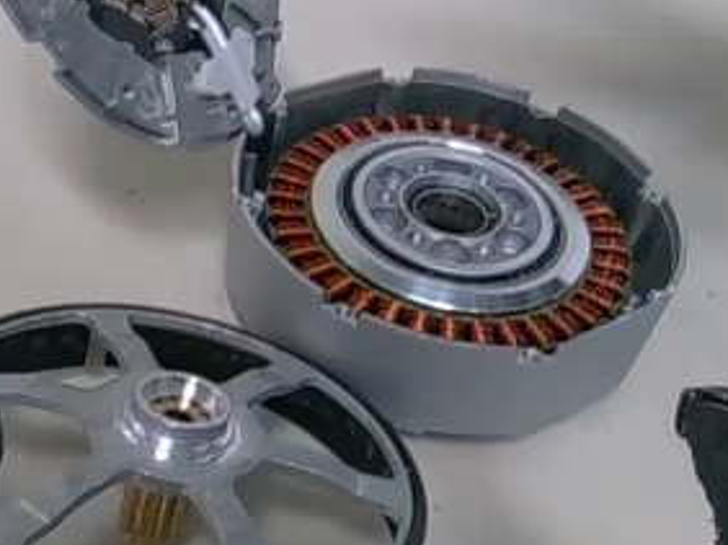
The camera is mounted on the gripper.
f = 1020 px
1. Looking at the gripper camera image, is the round silver-grey motor housing narrower than 0.036 m?
Options: No | Yes
No
2. left or right: which way must the round silver-grey motor housing shift to be centred horizontally in the frame?
Options: left | right
left
